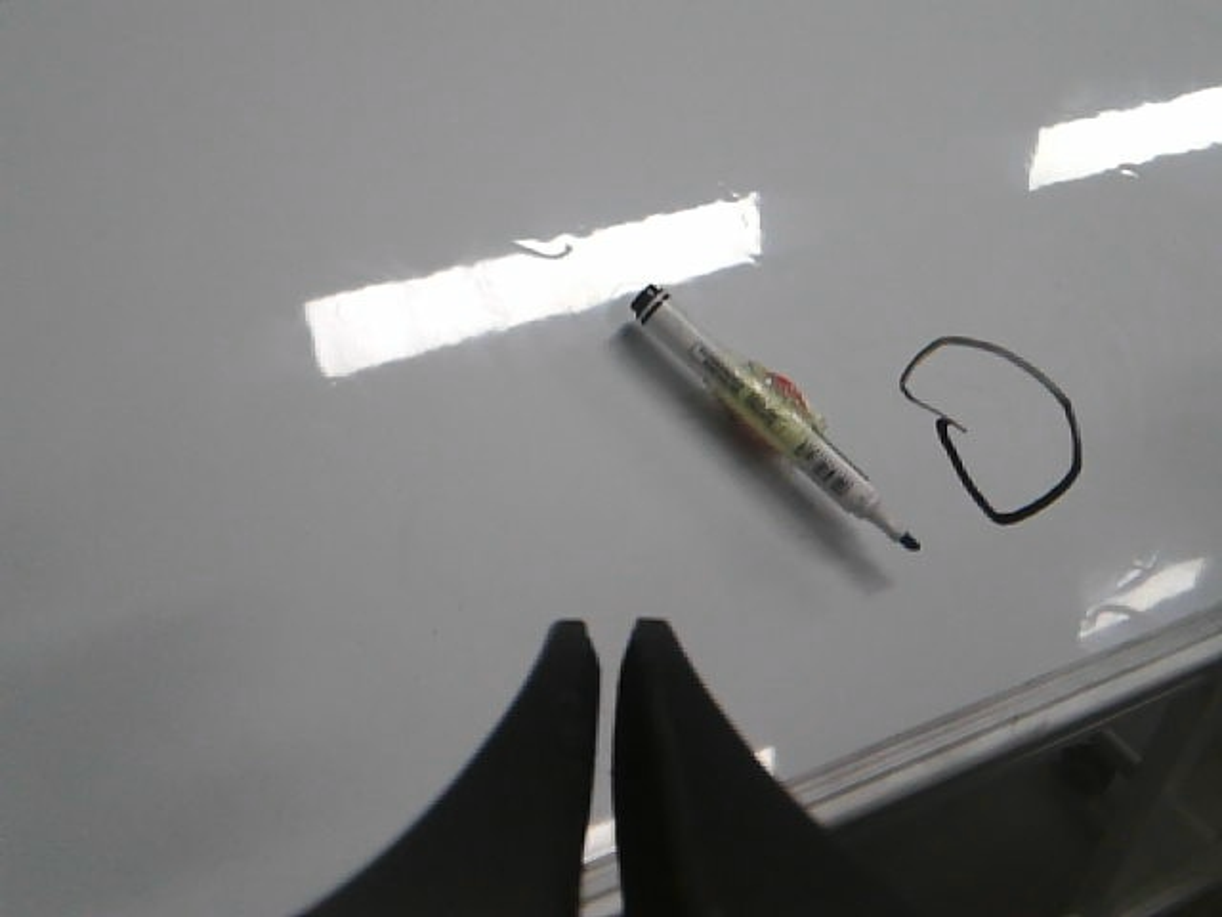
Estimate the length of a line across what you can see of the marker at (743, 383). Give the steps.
Physical size ≈ 11.7 cm
Endpoints: (640, 292), (881, 503)
Size in pixels = √((881 − 640)² + (503 − 292)²) = 320 px
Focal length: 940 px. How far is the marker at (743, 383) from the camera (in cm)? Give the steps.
Distance from the camera = focal length × physical size ÷ size in pixels = 940 × 11.7 ÷ 320 = 34.4 cm
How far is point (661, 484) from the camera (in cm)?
34.7
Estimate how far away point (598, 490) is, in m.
0.34
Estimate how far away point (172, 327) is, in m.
0.32
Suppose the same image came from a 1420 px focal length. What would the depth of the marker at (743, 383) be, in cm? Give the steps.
Distance from the camera = focal length × physical size ÷ size in pixels = 1420 × 11.7 ÷ 320 = 51.9 cm
